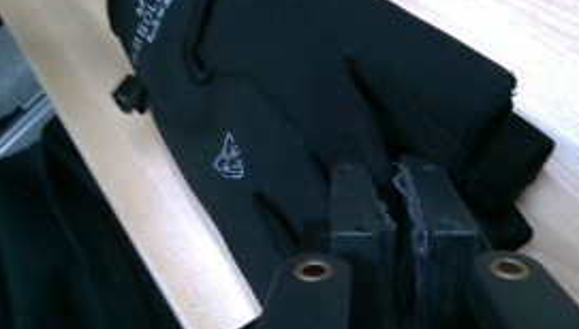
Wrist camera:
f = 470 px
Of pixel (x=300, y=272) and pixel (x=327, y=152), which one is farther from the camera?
pixel (x=327, y=152)
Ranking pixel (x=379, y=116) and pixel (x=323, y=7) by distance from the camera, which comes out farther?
pixel (x=323, y=7)
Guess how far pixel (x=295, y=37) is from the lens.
14.3 cm
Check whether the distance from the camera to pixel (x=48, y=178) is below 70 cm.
yes
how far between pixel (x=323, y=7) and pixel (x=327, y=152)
4.7 cm
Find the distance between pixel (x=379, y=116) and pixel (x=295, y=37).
4.2 cm
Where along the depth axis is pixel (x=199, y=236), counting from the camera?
19.4 cm
